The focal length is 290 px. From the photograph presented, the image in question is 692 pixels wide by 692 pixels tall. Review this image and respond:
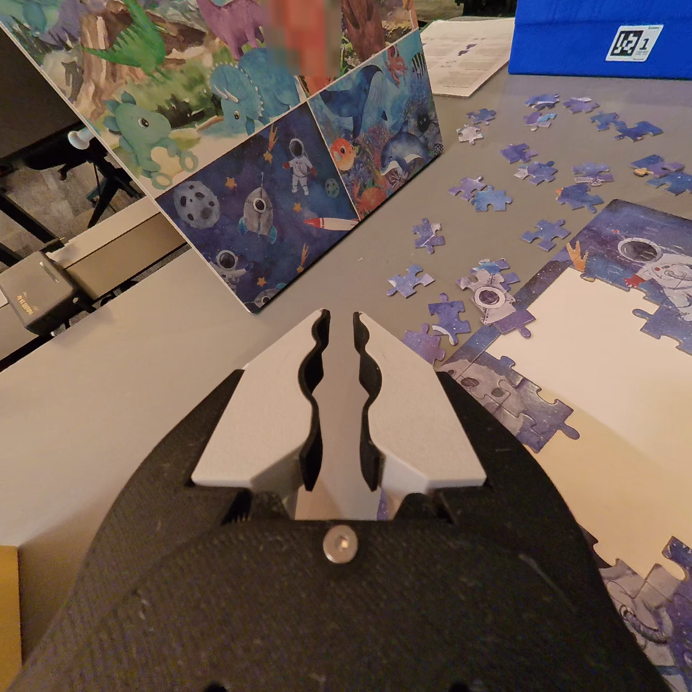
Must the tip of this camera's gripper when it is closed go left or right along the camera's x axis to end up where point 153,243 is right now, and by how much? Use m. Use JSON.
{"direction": "left", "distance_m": 0.241}

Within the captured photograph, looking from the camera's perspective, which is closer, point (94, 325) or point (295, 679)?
point (295, 679)

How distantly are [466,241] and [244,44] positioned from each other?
22.9cm

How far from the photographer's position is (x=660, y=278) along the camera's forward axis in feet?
0.711

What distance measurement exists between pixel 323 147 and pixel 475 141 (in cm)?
21.0

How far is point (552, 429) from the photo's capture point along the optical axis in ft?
0.587

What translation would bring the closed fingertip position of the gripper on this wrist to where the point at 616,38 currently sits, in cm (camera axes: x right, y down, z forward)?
(31.9, -34.8, 18.9)

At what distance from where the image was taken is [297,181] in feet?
0.845

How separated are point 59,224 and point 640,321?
2.857 meters

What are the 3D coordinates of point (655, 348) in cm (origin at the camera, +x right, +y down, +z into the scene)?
(20.5, 0.2, 19.2)

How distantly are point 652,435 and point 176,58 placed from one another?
37.3cm

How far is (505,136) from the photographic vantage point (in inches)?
13.61

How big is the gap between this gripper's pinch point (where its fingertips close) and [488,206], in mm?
234

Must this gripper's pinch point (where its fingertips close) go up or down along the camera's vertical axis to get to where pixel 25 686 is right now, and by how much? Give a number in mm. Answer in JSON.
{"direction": "down", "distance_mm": 61}

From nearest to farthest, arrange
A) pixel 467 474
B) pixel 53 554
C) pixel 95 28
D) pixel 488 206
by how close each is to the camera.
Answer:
pixel 467 474
pixel 95 28
pixel 53 554
pixel 488 206

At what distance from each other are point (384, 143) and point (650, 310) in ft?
0.888

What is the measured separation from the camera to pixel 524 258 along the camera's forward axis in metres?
0.250

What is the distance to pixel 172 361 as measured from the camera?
261mm

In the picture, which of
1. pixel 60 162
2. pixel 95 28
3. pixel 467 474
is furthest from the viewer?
pixel 60 162

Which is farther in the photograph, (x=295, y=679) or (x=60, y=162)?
(x=60, y=162)

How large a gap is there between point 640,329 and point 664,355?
2.1 cm

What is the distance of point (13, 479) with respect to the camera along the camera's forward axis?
228 mm

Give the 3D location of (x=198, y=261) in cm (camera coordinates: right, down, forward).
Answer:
(-16.7, -9.6, 32.9)

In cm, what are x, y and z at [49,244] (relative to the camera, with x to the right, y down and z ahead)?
(-38.6, -13.1, 37.7)

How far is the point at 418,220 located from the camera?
0.299 metres

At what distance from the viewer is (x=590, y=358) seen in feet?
0.646
